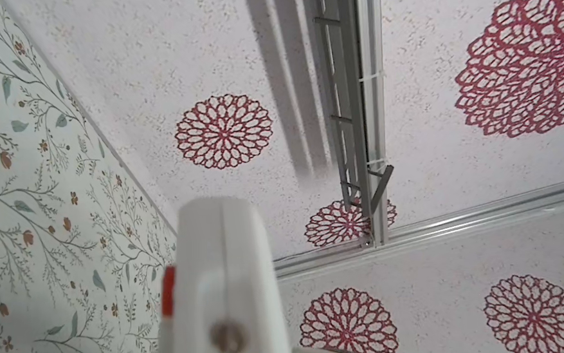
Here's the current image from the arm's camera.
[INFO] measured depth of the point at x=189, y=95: 66.2 centimeters
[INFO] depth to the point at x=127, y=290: 57.0 centimeters
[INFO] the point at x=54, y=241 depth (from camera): 42.8 centimeters
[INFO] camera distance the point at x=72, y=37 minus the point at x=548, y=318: -41.6 centimeters
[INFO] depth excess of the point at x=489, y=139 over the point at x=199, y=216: 81.7 centimeters
